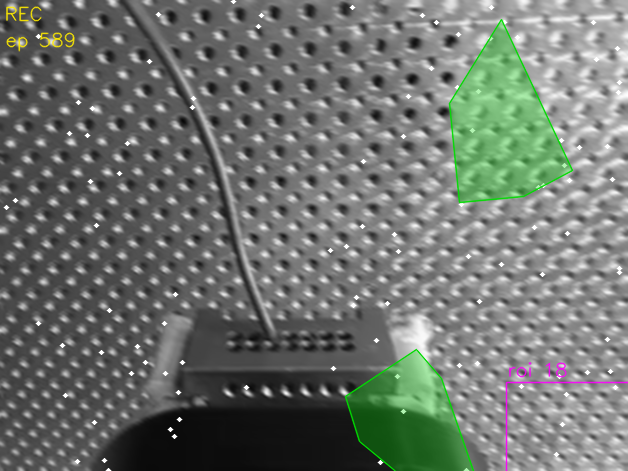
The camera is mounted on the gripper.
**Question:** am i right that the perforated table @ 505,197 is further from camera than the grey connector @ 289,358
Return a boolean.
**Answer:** True

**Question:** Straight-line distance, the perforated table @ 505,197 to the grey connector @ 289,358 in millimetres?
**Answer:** ~302 mm.

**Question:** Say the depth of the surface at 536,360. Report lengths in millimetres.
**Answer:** ~434 mm.

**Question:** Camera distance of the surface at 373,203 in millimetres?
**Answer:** ~385 mm.

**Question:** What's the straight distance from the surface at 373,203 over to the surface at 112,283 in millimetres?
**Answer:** ~192 mm.

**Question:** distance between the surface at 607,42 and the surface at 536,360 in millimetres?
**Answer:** ~218 mm.

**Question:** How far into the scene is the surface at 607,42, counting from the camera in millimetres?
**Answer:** ~343 mm.

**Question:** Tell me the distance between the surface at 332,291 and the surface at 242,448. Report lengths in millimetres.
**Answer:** ~336 mm.

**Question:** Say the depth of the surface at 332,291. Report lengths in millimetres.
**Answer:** ~412 mm.

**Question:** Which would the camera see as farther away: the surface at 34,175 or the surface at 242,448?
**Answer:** The surface at 34,175.

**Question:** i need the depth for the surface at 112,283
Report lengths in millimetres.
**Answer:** ~413 mm.

